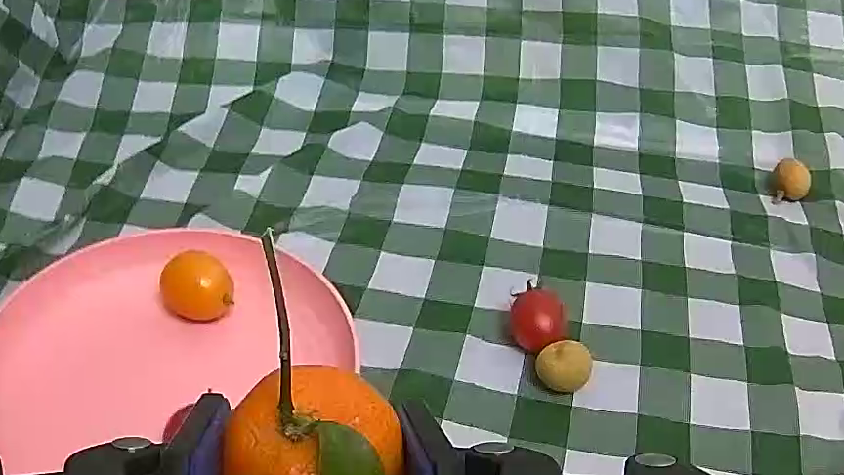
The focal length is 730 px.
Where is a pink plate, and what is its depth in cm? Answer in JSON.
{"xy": [80, 363], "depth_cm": 36.9}
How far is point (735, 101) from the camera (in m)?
0.48
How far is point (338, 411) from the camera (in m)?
0.12
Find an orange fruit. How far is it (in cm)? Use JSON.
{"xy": [194, 282], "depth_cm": 38.2}
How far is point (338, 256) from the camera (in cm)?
43.7
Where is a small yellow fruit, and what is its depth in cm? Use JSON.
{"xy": [564, 367], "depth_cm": 33.4}
